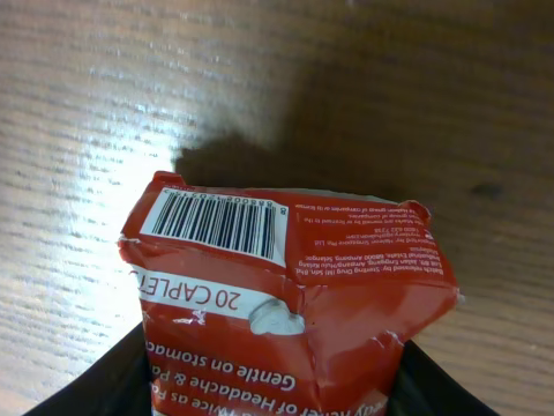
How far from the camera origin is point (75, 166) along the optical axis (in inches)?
4.08

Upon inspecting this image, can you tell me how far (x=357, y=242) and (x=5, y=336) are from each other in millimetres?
132

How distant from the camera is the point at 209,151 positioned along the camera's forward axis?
0.326 ft

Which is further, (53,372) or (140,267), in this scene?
(53,372)

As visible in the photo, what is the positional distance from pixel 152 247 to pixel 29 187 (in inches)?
2.50

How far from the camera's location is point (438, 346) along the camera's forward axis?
118mm

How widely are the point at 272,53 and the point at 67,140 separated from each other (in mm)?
61

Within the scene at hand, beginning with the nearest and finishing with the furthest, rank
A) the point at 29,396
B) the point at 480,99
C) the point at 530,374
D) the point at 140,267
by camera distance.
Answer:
the point at 140,267, the point at 480,99, the point at 530,374, the point at 29,396

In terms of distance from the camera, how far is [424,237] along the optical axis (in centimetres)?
7.8

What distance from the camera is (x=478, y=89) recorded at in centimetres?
8.9

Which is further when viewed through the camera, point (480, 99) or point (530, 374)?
point (530, 374)

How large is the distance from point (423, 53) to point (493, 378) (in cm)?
10.4

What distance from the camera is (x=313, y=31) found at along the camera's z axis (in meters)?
0.087

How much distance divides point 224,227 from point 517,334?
0.326 feet

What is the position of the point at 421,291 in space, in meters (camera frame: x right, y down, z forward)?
(0.027, 0.016, 0.070)

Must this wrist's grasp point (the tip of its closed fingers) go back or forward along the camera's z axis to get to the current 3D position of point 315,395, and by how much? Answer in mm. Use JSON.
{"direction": "back", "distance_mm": 24}

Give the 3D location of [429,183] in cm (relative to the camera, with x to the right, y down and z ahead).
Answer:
(4.0, -0.6, 9.9)

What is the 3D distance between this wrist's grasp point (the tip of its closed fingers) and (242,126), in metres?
0.056

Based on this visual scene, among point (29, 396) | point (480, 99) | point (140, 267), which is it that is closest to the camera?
point (140, 267)

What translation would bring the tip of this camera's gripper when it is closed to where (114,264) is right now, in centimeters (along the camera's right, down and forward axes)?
(-4.8, -1.7, 2.0)

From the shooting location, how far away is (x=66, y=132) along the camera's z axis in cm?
10.0

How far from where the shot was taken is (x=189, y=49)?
9.0 centimetres

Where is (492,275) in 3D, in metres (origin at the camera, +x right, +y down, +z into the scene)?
(0.061, 0.019, 0.108)

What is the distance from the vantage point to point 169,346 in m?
0.071

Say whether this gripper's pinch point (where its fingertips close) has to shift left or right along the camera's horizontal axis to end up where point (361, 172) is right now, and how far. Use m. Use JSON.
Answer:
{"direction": "right", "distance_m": 0.025}

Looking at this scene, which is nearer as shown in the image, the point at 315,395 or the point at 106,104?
the point at 315,395
